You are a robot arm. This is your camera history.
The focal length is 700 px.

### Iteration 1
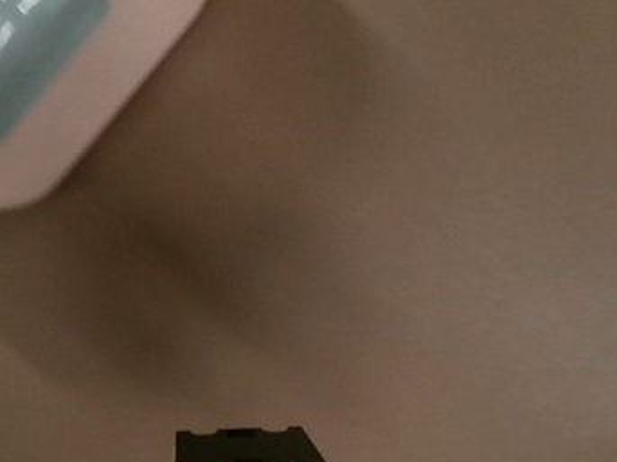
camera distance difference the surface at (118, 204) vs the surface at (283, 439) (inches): 9.6
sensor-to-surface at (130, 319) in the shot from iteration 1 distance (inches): 14.7

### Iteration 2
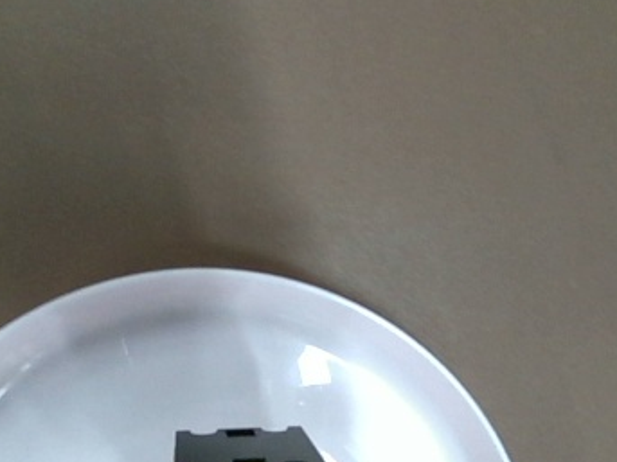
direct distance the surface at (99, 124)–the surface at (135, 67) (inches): 0.7

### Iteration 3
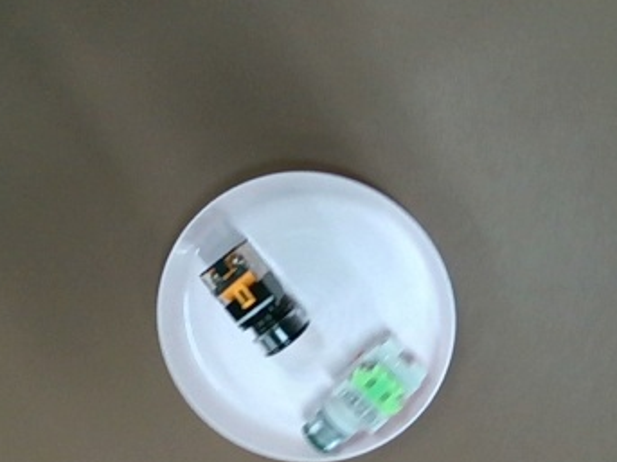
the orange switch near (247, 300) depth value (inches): 16.0
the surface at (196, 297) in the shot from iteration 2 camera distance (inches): 7.2

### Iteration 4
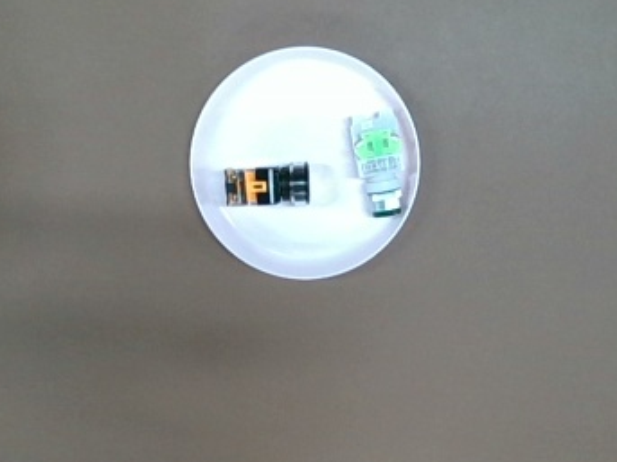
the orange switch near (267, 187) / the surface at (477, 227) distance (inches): 7.0
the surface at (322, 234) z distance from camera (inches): 22.9
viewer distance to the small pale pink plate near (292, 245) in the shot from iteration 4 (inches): 23.0
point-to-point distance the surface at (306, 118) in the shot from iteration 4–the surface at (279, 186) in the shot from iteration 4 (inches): 2.4
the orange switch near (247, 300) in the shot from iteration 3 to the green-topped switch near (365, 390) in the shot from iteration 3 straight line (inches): 3.5
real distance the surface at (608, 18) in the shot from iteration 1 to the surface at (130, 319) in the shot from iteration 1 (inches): 11.3
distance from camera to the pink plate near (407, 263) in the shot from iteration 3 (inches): 16.6
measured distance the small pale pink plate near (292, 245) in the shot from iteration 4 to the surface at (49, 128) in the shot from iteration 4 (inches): 8.9
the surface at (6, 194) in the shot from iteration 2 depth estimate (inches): 7.5
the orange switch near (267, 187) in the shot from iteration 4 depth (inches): 21.7
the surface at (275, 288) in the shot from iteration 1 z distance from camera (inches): 14.4
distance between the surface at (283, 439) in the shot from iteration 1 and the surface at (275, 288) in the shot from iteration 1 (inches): 9.2
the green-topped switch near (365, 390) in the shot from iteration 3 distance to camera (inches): 16.3
